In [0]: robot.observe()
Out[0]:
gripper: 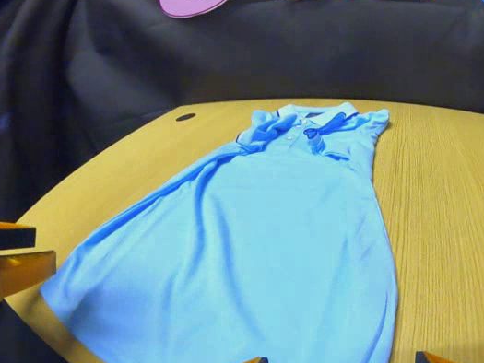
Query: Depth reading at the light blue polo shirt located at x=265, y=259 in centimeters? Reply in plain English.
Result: I'd say 27.1 cm.
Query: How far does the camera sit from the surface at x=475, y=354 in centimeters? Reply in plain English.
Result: Somewhere near 12.4 cm.
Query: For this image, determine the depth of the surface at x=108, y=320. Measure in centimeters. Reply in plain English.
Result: The camera is 25.0 cm from the surface at x=108, y=320.
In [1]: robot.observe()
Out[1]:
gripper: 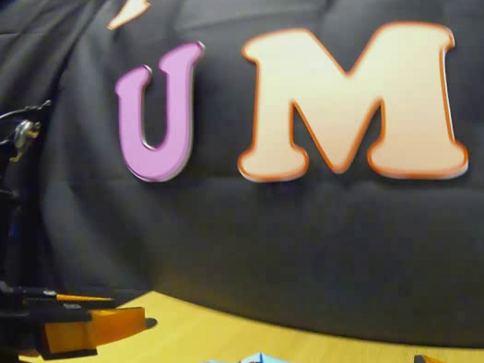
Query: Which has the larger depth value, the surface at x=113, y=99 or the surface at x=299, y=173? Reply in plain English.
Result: The surface at x=113, y=99 sits farther back.
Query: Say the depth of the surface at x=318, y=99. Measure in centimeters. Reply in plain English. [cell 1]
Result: 43.7 cm.
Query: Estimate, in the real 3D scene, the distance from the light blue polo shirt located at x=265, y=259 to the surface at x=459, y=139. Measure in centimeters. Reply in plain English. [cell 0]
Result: 42.5 cm
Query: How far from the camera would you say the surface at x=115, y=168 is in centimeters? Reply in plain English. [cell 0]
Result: About 59.9 cm from the camera.
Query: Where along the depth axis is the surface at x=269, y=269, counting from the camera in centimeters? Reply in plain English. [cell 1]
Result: 49.6 cm or so.
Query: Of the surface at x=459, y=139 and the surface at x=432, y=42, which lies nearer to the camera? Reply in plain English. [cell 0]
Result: The closer one is the surface at x=459, y=139.
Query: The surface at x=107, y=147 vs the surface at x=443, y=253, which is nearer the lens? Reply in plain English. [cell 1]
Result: The surface at x=443, y=253 is nearer.
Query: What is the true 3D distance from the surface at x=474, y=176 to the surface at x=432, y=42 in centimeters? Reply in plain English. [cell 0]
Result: approx 42.8 cm
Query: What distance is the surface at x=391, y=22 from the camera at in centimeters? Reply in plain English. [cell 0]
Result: It's about 53.1 cm away.
